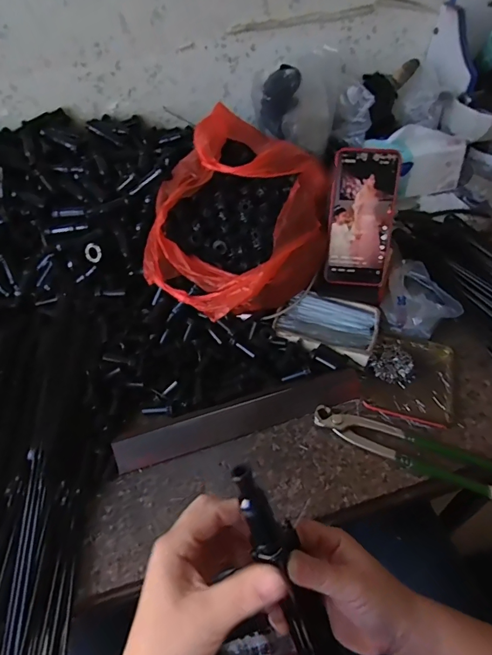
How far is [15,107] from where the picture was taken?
2.164ft

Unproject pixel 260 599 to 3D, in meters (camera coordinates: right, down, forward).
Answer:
(0.008, 0.148, 0.227)

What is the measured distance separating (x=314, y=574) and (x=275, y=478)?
0.152 meters

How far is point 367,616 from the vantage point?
292 millimetres

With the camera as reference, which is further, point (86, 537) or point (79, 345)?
point (79, 345)

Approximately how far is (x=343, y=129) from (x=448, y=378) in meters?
0.475

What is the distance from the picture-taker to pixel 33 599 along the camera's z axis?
365mm

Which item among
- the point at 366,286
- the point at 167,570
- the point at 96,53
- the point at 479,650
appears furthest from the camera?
the point at 96,53

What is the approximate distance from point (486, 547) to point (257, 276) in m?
1.185

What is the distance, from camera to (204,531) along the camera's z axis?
0.904 ft

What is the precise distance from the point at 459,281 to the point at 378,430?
249 mm

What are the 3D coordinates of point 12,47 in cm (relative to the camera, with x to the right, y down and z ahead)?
(-33.6, -40.3, 60.3)

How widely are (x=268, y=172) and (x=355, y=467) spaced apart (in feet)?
1.165

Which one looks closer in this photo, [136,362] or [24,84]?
[136,362]

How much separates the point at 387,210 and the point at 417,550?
44.9cm

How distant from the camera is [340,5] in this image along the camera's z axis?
0.703 metres

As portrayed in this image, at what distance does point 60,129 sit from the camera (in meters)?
0.654

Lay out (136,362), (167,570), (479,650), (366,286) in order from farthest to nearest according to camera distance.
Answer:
(366,286)
(136,362)
(479,650)
(167,570)

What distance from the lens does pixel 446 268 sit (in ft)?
1.902

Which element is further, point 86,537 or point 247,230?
point 247,230

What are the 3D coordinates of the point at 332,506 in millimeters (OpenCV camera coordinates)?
(87, 180, 422)

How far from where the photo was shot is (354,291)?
0.559 metres

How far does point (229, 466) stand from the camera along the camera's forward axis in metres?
0.453
